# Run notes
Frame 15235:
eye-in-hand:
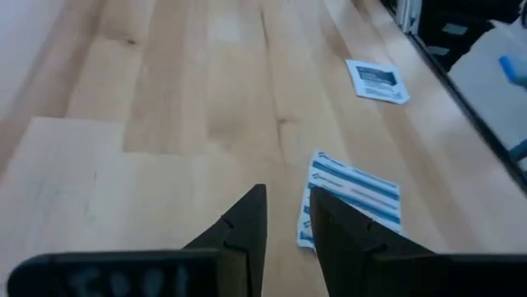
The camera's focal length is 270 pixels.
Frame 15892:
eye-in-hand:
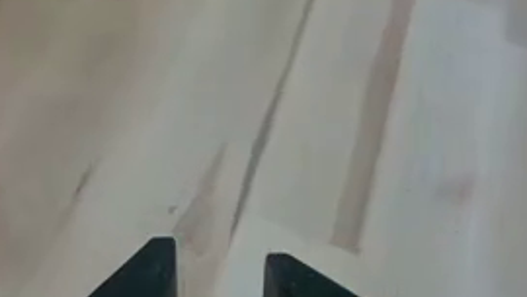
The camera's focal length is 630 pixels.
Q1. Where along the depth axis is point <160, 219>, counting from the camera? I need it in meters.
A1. 0.215 meters

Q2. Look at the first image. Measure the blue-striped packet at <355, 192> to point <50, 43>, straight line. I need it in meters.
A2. 0.210 meters

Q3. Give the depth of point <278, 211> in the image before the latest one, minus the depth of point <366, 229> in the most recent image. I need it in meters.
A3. -0.097 meters

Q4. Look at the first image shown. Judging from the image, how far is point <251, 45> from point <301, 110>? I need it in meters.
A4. 0.076 meters

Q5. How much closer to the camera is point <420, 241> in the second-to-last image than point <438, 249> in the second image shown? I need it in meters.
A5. 0.090 meters

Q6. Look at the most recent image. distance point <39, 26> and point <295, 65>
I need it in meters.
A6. 0.106 meters

